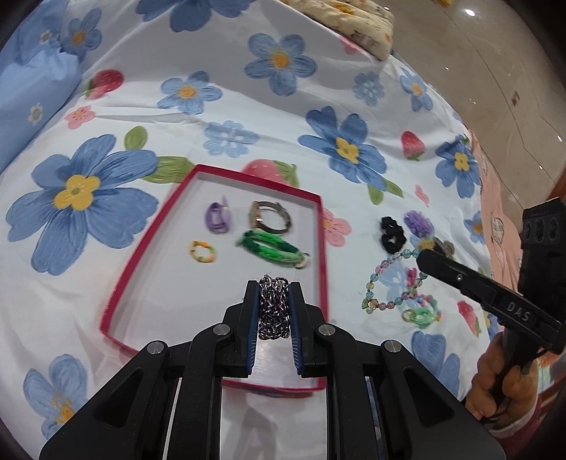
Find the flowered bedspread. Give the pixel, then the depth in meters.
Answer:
[248, 106], 0.450 meters

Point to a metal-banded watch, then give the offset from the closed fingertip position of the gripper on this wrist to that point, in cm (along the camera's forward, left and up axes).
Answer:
(271, 218), offset (19.5, 0.3, 5.7)

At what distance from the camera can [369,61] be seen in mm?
428

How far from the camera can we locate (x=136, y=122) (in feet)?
1.122

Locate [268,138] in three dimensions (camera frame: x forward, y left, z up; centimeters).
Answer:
(43.8, 0.9, 20.2)

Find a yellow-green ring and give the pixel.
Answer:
(202, 251)

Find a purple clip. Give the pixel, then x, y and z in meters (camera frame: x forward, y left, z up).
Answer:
(218, 218), at (0.288, 0.074, 0.020)

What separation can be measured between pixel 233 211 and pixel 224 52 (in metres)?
0.382

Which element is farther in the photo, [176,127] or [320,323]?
[176,127]

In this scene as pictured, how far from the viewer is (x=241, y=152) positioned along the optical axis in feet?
1.343

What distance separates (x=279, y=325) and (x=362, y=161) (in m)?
0.552

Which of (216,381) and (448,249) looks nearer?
(216,381)

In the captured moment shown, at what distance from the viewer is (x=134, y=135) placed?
32.7cm

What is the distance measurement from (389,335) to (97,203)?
17.43 inches

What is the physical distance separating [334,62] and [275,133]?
0.273m

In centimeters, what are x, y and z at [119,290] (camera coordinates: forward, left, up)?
(17.2, 15.2, -5.7)

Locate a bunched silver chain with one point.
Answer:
(273, 308)

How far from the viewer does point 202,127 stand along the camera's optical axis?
0.397 meters

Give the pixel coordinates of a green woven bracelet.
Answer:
(271,248)

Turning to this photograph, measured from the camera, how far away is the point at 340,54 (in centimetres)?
40.9

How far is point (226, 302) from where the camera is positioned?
22.4 centimetres

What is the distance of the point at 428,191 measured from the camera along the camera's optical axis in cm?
61.4
